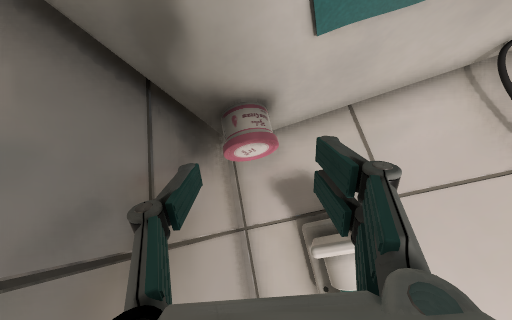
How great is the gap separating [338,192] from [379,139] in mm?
201

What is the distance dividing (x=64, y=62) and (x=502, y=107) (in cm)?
43.4

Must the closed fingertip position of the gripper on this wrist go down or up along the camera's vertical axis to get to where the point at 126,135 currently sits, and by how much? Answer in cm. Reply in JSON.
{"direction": "up", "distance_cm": 3.2}

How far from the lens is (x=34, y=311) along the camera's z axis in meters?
0.082

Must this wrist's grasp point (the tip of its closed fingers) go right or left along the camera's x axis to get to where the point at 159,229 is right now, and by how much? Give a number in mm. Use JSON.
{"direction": "left", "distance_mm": 42}

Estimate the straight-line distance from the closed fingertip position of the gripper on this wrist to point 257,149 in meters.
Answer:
0.113

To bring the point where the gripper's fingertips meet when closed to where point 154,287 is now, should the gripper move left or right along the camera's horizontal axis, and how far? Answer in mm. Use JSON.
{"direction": "left", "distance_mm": 31}

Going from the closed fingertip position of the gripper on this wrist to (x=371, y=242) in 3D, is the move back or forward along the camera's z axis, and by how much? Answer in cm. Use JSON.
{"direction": "back", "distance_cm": 6.9}

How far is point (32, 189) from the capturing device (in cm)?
9.2

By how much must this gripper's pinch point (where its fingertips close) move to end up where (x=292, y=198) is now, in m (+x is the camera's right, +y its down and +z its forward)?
(0.052, 0.044, 0.153)

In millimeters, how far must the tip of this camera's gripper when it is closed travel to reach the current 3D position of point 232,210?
180

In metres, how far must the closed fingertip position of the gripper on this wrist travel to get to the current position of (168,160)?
0.107

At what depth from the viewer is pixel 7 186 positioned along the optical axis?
8.5 cm

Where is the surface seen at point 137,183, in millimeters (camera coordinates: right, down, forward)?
(-91, 18, 148)

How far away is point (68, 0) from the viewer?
4.24 inches

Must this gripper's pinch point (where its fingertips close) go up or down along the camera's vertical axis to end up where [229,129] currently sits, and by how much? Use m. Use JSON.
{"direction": "up", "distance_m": 0.048}

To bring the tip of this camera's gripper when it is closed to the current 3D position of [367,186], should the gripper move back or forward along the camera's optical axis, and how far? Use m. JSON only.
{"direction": "back", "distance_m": 0.051}

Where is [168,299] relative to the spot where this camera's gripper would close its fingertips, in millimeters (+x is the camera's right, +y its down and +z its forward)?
(-30, 33, -68)

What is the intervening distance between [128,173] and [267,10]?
0.155 meters

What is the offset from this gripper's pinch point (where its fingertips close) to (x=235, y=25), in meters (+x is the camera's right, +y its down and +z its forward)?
(-0.017, -0.110, 0.010)
